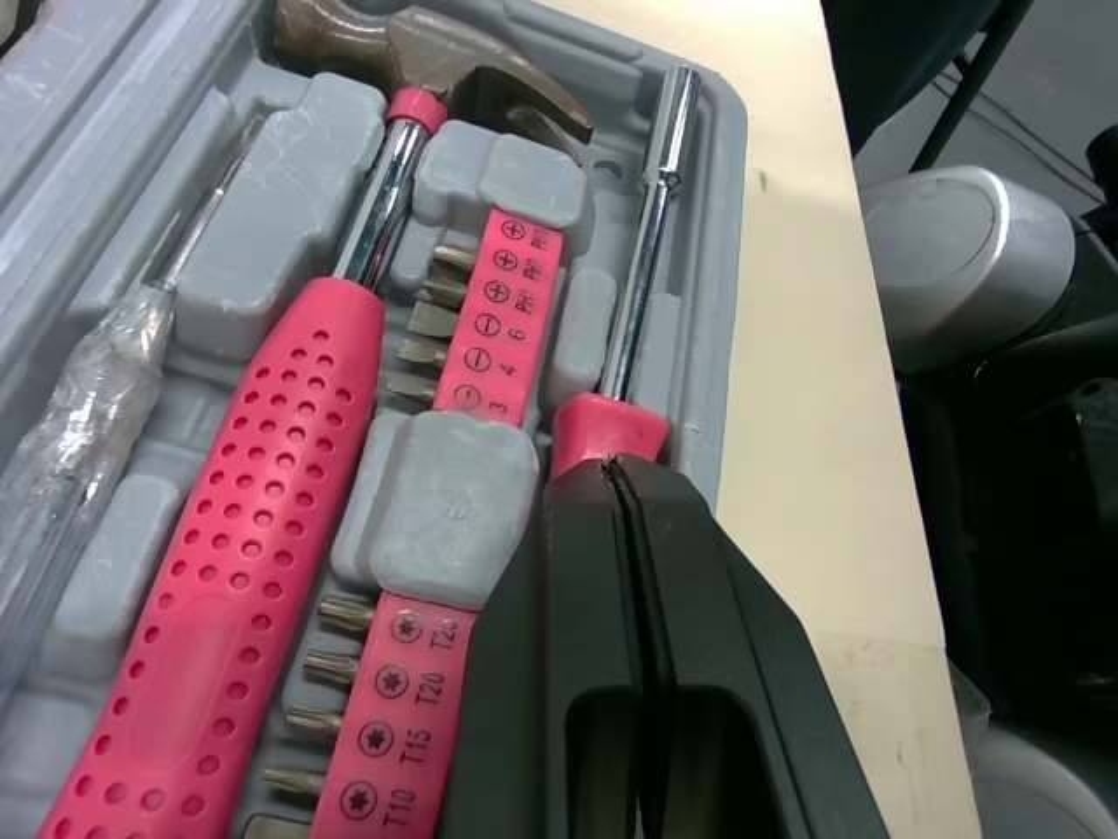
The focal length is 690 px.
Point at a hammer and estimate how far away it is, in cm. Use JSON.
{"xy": [441, 69], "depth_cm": 14.1}
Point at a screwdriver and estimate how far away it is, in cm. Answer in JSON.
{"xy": [600, 427], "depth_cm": 11.3}
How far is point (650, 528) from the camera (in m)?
0.07
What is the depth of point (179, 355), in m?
0.11
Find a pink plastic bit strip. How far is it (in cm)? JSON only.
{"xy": [161, 769], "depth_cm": 8.3}
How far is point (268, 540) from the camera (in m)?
0.10
